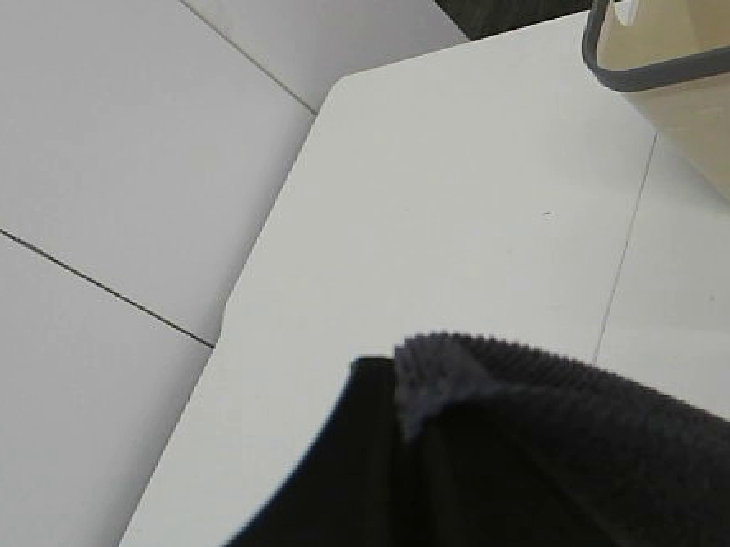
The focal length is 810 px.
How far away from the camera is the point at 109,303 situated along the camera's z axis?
39.98 inches

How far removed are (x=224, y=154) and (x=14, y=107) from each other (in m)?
0.284

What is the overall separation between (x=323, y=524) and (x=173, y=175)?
104.5 centimetres

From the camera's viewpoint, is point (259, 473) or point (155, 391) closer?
point (259, 473)

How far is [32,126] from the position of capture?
0.962 meters

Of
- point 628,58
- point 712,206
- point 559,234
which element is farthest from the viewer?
point 559,234

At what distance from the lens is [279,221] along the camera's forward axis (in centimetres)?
111.6

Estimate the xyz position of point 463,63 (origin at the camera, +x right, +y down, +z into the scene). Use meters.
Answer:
(0.123, -0.262, 0.994)

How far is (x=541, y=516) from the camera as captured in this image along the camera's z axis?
0.078 metres

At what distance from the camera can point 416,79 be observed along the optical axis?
3.455 ft

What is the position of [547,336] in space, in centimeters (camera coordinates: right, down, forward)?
(15.7, 5.4, 69.9)

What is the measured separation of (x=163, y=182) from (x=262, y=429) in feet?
1.194

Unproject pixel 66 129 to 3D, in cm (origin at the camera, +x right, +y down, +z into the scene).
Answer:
(-35.9, -17.5, 98.8)

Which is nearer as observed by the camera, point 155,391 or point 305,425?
point 305,425

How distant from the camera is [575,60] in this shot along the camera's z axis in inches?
33.34

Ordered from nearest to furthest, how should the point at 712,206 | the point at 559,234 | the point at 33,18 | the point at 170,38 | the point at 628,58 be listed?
the point at 628,58
the point at 712,206
the point at 559,234
the point at 33,18
the point at 170,38

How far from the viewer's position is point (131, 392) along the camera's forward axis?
102.8 cm

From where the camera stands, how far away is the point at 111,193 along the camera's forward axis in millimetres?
1021

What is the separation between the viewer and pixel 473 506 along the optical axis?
0.080m

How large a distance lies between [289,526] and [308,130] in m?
1.201

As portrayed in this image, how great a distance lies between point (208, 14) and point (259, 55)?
0.319 ft

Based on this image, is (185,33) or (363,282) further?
(185,33)

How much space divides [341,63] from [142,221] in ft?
1.493
